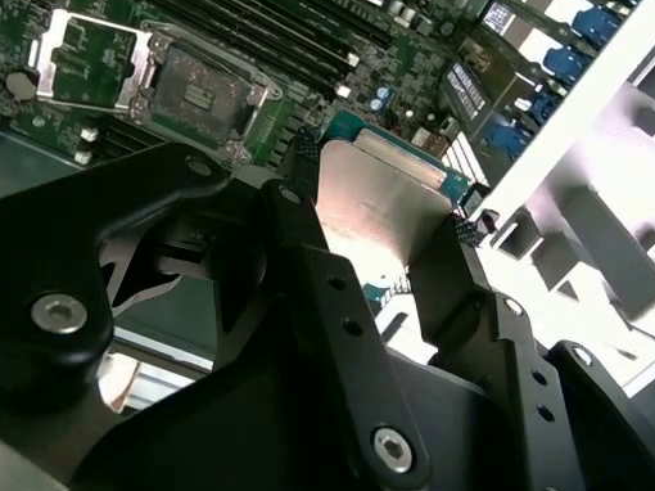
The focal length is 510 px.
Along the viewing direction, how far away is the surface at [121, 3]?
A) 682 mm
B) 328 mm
B

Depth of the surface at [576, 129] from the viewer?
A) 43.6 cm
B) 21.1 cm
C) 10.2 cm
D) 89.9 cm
B

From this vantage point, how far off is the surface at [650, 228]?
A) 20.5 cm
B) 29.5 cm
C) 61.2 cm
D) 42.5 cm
D

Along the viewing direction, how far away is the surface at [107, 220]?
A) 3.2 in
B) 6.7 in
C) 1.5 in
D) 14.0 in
A

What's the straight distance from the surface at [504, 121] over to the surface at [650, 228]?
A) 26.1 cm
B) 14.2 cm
A

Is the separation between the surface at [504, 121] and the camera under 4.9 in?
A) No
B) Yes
A

